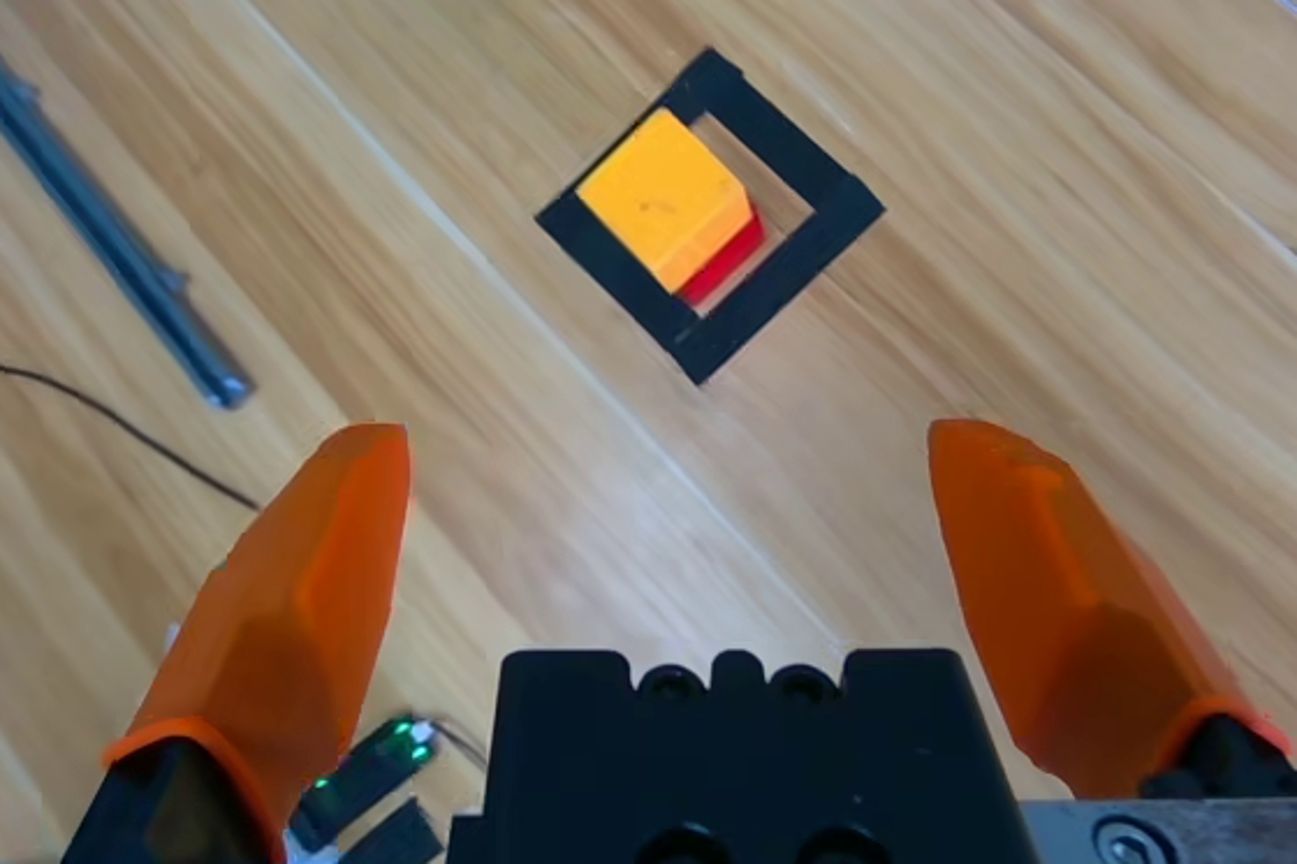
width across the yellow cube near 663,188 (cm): 5
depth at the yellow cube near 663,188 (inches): 12
